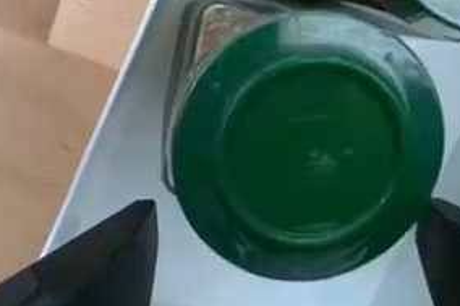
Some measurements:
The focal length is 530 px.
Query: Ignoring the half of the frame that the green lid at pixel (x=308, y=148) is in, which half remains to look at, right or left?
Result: left
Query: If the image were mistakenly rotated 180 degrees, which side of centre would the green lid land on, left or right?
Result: left
